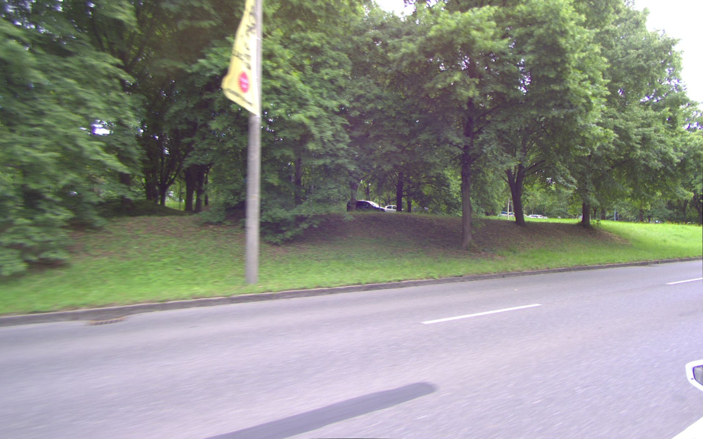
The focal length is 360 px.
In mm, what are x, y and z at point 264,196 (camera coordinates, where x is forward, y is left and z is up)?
(12309, 3047, 834)

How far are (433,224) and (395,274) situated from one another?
935 centimetres

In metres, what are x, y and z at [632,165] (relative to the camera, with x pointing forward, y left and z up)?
(22.37, -17.29, 3.39)

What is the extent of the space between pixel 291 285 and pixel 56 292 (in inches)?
172

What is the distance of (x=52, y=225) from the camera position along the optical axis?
28.4ft

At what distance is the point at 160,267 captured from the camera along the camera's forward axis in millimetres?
9490

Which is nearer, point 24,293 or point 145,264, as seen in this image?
point 24,293

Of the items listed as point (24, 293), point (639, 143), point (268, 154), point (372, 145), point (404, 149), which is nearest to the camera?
point (24, 293)

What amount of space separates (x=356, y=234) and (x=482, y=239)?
22.6 feet

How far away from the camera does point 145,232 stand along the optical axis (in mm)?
11203

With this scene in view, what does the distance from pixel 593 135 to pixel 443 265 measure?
27.9 ft

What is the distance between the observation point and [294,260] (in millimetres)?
11151

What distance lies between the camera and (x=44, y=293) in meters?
6.58

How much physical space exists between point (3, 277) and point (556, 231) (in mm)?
25295

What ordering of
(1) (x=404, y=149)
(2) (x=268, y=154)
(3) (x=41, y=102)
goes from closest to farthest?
(3) (x=41, y=102) < (2) (x=268, y=154) < (1) (x=404, y=149)

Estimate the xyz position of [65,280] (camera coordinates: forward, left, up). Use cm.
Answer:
(763, 612, -119)

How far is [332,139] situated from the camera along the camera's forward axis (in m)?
12.6

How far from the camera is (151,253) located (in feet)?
33.2

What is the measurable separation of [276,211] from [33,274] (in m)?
6.34

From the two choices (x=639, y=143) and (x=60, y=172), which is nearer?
(x=60, y=172)

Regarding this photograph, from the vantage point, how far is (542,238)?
803 inches

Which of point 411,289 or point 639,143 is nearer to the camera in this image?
point 411,289

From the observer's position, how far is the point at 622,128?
16.5 metres
